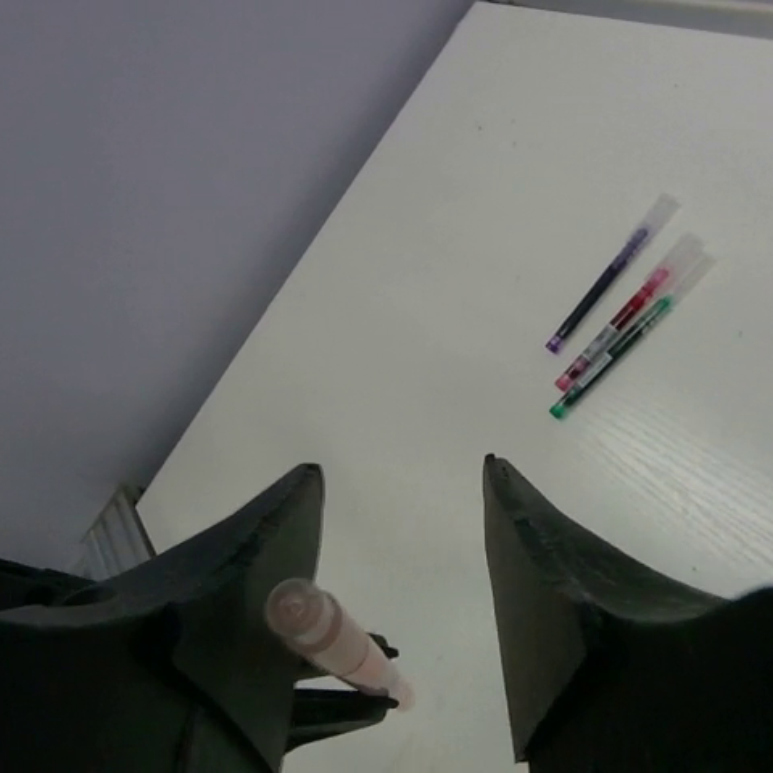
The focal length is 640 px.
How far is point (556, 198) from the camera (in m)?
0.527
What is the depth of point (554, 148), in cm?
54.6
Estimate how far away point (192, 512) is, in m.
0.678
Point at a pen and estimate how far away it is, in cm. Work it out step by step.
Pixel: (667, 205)
Opposite edges: (552, 352), (672, 198)
Apparent size = sqrt((672 - 552)^2 + (352 - 198)^2) = 195 px
Real size ≈ 14.2 cm
Depth = focal length * real size / apparent size = 640 * 14.2 / 195 = 46.6 cm
